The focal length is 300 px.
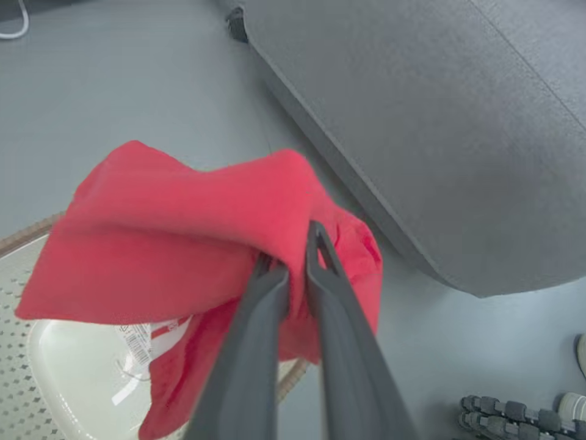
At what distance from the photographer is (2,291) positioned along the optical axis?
0.275 m

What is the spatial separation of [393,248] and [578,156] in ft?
0.975

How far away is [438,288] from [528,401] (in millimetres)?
242

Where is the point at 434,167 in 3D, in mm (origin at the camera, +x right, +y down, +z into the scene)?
(155, -57, 317)

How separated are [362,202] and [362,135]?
132mm

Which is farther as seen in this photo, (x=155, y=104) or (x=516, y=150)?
(x=155, y=104)

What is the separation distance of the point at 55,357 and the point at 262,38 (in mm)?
492

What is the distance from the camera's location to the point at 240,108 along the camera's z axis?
0.536m

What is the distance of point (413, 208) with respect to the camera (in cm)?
36.9

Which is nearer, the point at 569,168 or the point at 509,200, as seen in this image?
the point at 569,168

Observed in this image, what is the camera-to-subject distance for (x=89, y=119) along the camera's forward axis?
17.77 inches

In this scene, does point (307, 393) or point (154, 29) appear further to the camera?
point (154, 29)

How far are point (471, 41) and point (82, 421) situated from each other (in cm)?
53.9

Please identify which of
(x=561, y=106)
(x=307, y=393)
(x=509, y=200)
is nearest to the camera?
(x=561, y=106)

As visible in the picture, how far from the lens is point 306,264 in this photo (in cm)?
8.2

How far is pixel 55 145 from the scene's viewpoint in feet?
1.393

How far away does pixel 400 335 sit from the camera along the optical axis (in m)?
0.460

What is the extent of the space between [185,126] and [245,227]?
464mm

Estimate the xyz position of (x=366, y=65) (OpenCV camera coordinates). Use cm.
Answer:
(8.2, -17.2, 32.3)

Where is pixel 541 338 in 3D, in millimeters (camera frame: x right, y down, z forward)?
(464, 223, 529)

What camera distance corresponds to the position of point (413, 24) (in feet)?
0.883

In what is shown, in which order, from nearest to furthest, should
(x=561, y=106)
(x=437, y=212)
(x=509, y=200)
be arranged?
(x=561, y=106) → (x=509, y=200) → (x=437, y=212)

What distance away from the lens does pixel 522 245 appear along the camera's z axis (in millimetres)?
285
